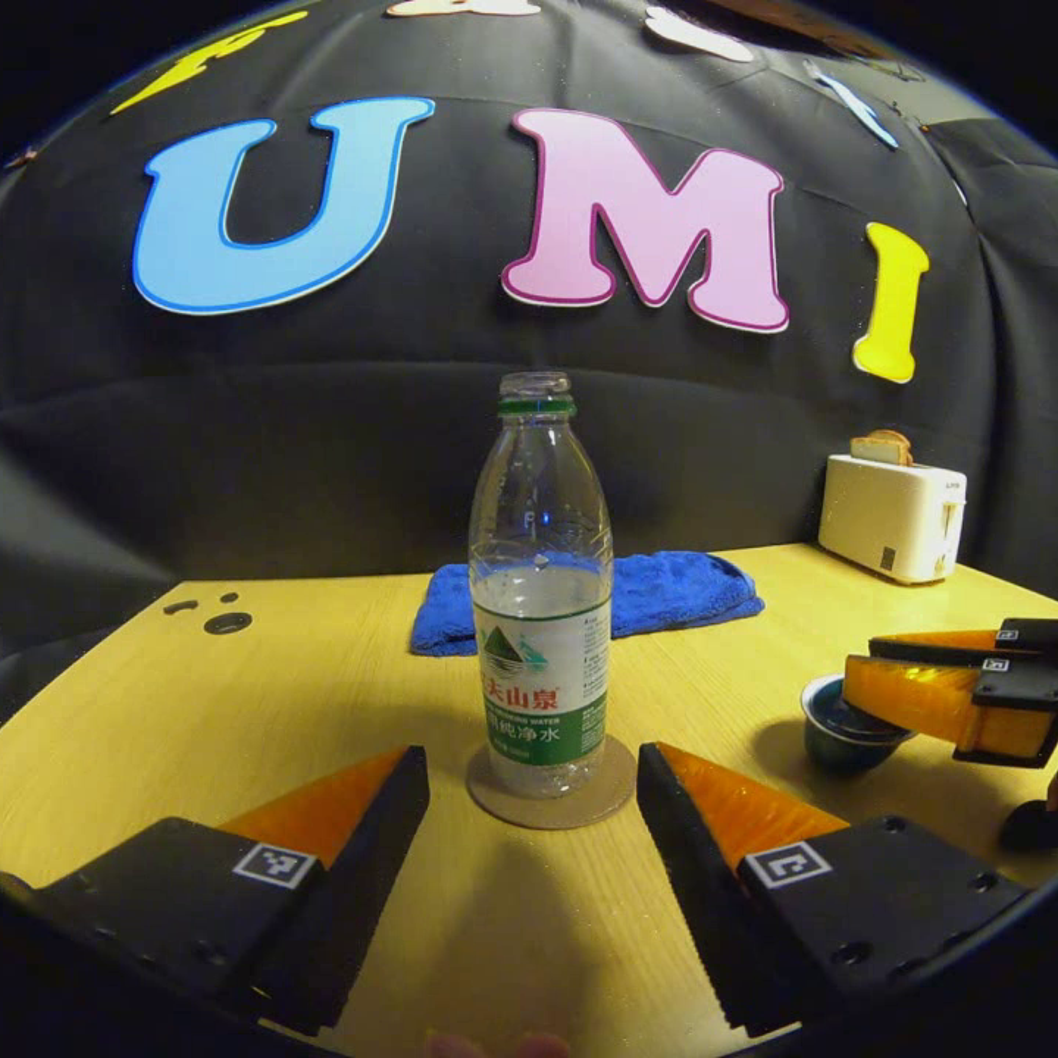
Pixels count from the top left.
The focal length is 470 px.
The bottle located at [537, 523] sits 16.9 cm from the camera.
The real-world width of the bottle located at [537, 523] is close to 5.6 cm.
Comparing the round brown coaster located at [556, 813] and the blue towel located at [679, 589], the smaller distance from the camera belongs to the round brown coaster.
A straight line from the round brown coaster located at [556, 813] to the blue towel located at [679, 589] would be 29.9 cm long.
